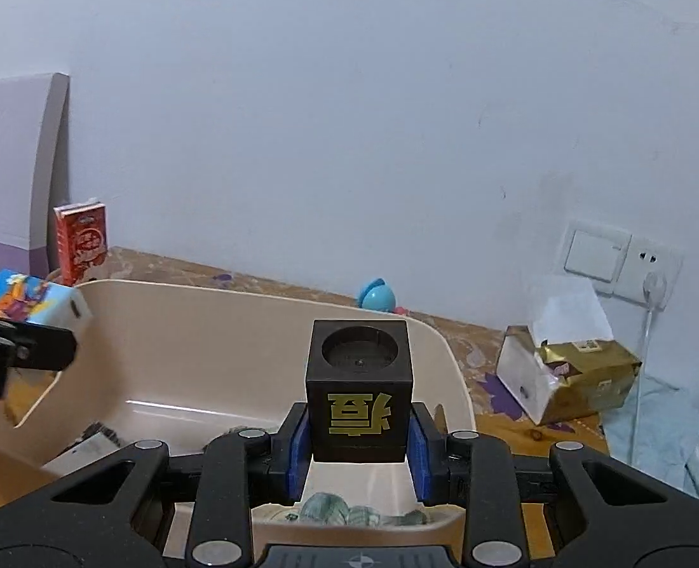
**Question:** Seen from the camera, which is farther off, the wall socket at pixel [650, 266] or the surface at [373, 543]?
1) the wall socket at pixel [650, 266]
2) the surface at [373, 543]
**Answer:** 1)

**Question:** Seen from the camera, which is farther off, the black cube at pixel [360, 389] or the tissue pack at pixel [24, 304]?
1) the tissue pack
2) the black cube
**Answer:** 1)

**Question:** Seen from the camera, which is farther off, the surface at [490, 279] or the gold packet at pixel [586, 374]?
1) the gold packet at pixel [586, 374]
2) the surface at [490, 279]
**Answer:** 2)

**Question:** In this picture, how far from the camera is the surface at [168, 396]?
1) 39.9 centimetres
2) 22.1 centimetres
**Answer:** 1)

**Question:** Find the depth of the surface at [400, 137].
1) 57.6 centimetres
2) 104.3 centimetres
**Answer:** 1)

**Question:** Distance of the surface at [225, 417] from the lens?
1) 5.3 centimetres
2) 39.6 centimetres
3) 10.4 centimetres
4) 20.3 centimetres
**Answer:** 2)

